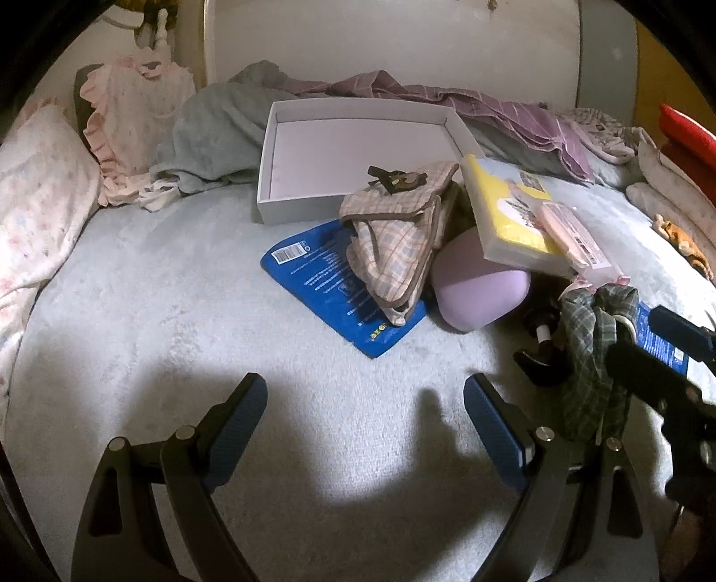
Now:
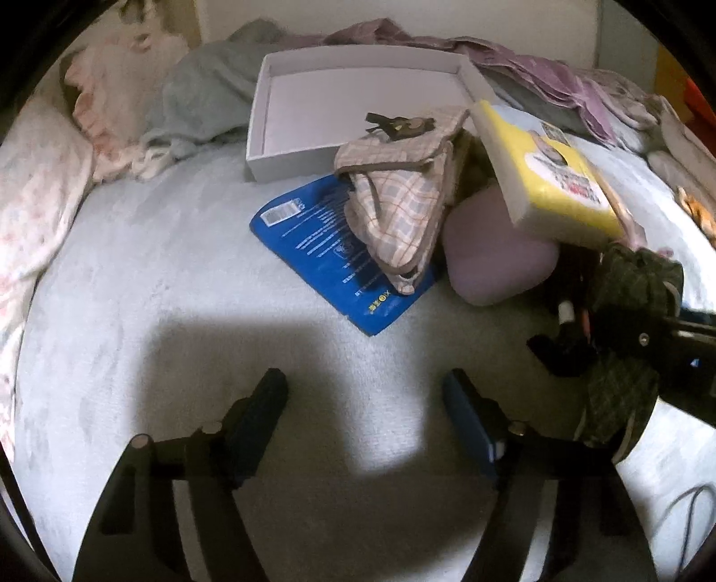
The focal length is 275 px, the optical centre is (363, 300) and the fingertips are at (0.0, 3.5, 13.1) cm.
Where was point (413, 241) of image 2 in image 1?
[405, 281]
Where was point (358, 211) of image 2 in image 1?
[359, 255]
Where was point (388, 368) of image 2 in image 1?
[387, 384]
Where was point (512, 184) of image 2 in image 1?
[488, 230]
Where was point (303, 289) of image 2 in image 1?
[313, 319]
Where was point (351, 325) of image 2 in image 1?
[356, 349]
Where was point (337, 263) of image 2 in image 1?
[342, 299]
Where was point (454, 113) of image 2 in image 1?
[444, 168]
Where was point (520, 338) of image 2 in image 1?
[502, 357]
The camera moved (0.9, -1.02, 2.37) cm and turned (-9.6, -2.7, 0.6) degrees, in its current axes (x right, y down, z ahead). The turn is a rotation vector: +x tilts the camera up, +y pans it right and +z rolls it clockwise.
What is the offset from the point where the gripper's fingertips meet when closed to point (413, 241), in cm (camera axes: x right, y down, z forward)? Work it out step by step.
Same point in image 1: (405, 281)
Lens distortion: small
With the camera's turn undone = (405, 281) rotated by (9.6, 2.7, -0.6) degrees = (419, 233)
Shift in y = 233 - 241 = -8 px, too small to triangulate
Depth by eye ≈ 11.9 cm
Right of the camera = (x - centre x) × depth / focal length = (413 - 363) × 11.9 / 275 = 2.2 cm
Down from the camera = (y - centre y) × depth / focal length = (241 - 300) × 11.9 / 275 = -2.6 cm
From the fingertips = (right, down, depth) - fingertips = (2.2, -2.6, 11.9) - (0.0, 3.5, 13.1) = (2.2, -6.1, -1.2) cm
Would the fingertips close on that exact spot? no
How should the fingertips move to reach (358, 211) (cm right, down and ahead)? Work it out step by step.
Same point in image 1: (359, 255)
Lens distortion: too large to triangulate
Depth by eye ≈ 13.7 cm
Right of the camera ≈ -0.3 cm
Down from the camera ≈ -4.6 cm
From the fingertips = (right, down, depth) - fingertips = (-0.3, -4.6, 13.7) - (0.0, 3.5, 13.1) = (-0.3, -8.1, 0.6) cm
Would the fingertips close on that exact spot? no
